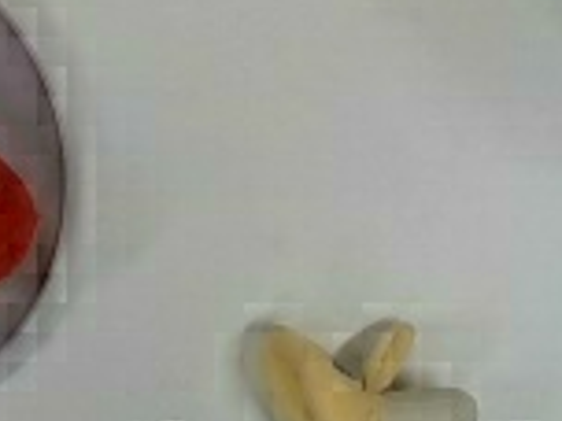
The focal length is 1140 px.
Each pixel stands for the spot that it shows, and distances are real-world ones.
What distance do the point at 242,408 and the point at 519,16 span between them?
247 mm

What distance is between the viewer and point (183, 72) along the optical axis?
59.2 centimetres

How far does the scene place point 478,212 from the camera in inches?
23.82

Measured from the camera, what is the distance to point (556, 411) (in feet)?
1.971

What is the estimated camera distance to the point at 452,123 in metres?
0.607

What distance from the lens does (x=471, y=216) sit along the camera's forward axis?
23.79 inches

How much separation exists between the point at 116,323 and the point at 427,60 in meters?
0.209

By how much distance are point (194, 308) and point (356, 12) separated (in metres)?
0.173

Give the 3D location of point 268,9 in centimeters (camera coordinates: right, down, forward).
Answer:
(-0.7, -10.3, 59.9)

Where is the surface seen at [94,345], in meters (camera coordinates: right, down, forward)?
(-0.094, 0.069, 0.572)

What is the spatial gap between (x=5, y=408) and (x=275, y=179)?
18.1cm

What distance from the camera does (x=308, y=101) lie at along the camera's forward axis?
59.7cm

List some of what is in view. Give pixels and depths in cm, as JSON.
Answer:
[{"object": "banana", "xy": [353, 415], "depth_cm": 56.4}]

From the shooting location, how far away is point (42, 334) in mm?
569

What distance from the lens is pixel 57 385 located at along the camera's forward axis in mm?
568
